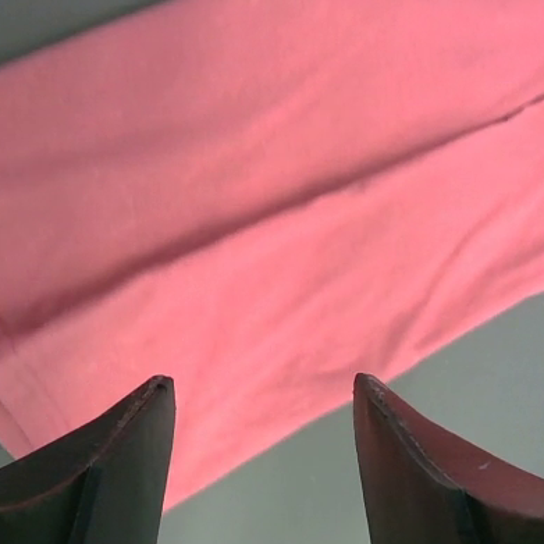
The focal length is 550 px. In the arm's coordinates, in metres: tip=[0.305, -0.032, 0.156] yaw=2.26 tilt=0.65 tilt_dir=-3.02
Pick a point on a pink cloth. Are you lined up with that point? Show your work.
Pink cloth: pixel (256, 192)
Spot straight below the gripper: (160, 274)
Gap right in the picture ≈ 0.050 m
Gap up in the picture ≈ 0.038 m
Picture right, in the arm's axes = (cos(yaw), sin(yaw)) = (cos(2.26), sin(2.26)) = (-0.636, 0.772)
Picture up, in the arm's axes = (-sin(yaw), cos(yaw)) = (-0.772, -0.636)
Move = gap right · picture right + gap up · picture up = 0.050 · (-0.636, 0.772) + 0.038 · (-0.772, -0.636) = (-0.061, 0.014) m
New position = tip + move = (0.305, -0.032) + (-0.061, 0.014) = (0.244, -0.018) m
Length of the move = √((-0.061)² + 0.014²) = 0.063 m
Lined up (within 0.02 m)? 0.063 ≥ 0.02, so no
